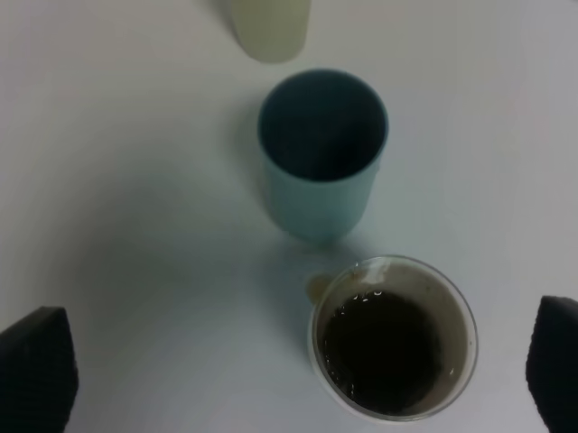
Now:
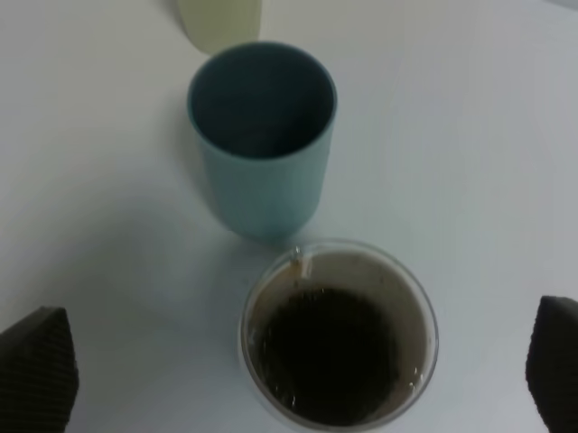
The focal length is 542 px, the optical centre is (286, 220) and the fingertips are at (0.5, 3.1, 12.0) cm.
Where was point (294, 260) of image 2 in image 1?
[353, 272]
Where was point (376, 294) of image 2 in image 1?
[421, 298]
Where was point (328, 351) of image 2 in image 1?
[378, 346]
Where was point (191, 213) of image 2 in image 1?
[248, 215]
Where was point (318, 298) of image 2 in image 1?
[369, 299]
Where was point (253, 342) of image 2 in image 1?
[318, 340]
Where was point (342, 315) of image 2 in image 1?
[391, 314]
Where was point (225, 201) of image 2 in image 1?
[284, 210]
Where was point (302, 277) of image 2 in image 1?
[358, 284]
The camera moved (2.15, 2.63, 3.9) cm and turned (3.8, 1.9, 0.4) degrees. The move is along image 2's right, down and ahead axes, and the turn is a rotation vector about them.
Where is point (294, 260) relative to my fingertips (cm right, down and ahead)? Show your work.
Match in image 1: (353, 272)
Lens distortion: small
Without the rotation = (353, 272) rotated by (-3.8, -1.9, -0.4) degrees = (336, 308)
Disparity in y = 308 − 260 = 48 px
Pixels from centre = 308 − 220 = 88 px
Depth = (focal length × move down − pixels from centre × move ahead) / disparity = (542 × 2.63 − 88 × 3.9) / 48 = (1425.46 − 343.2) / 48 = 1082.26 / 48 = 22.5 cm
Right of the camera = (x − centre x) × depth / focal length = (294 − 286) × 22.5 / 542 = 0.3 cm
Down from the camera = (y − centre y) × depth / focal length = (260 − 220) × 22.5 / 542 = 1.7 cm
From the fingertips = (right, down, depth) − fingertips = (0.3, 1.7, 22.5) − (0.5, 3.1, 12.0) = (-0.2, -1.4, 10.5) cm
Between the fingers? no
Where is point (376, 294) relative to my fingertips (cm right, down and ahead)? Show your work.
Match in image 1: (421, 298)
Lens distortion: small
Without the rotation = (421, 298) rotated by (-3.8, -1.9, -0.4) degrees = (404, 333)
Disparity in y = 333 − 294 = 39 px
Pixels from centre = 333 − 220 = 113 px
Depth = (focal length × move down − pixels from centre × move ahead) / disparity = (542 × 2.63 − 113 × 3.9) / 39 = (1425.46 − 440.7) / 39 = 984.76 / 39 = 25.3 cm
Right of the camera = (x − centre x) × depth / focal length = (376 − 286) × 25.3 / 542 = 4.2 cm
Down from the camera = (y − centre y) × depth / focal length = (294 − 220) × 25.3 / 542 = 3.5 cm
From the fingertips = (right, down, depth) − fingertips = (4.2, 3.5, 25.3) − (0.5, 3.1, 12.0) = (3.7, 0.4, 13.3) cm
Between the fingers? no
